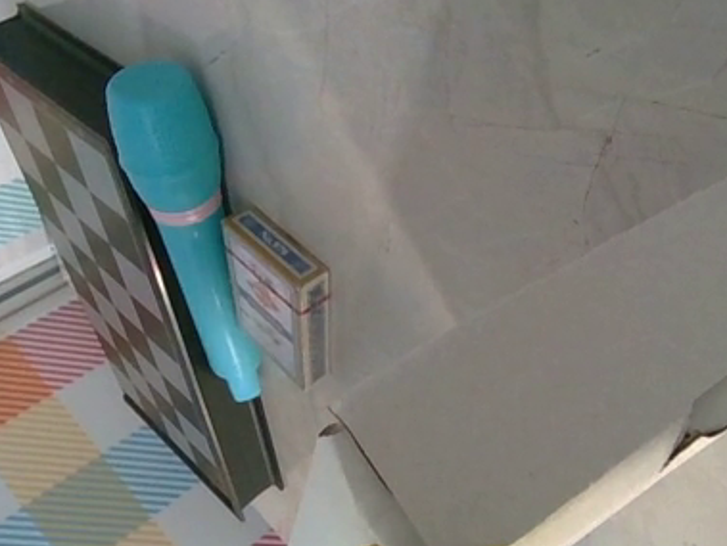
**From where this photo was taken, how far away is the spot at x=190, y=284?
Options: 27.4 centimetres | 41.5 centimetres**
41.5 centimetres

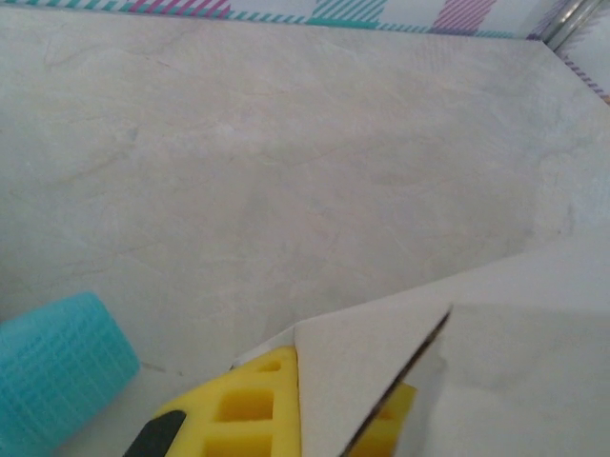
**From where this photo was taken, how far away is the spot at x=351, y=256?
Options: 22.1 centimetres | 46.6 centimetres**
22.1 centimetres

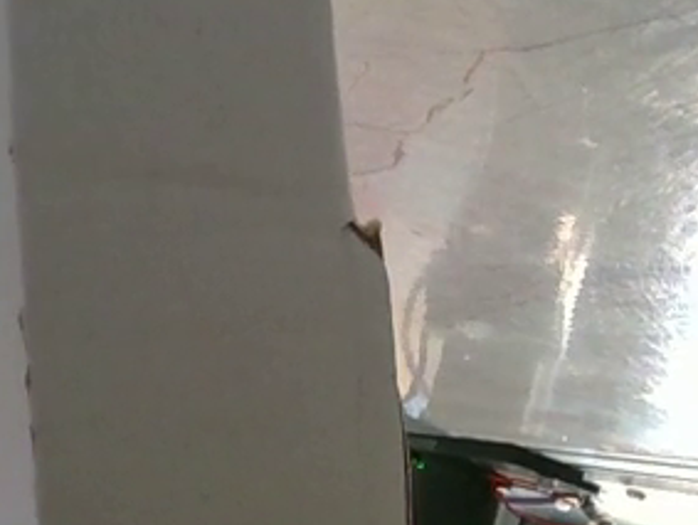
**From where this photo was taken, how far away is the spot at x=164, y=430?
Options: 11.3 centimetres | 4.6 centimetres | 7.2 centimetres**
7.2 centimetres

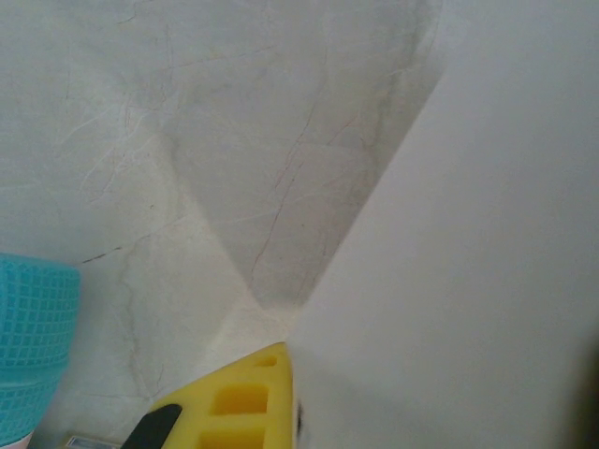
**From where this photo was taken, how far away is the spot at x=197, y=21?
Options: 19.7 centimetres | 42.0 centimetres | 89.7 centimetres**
19.7 centimetres

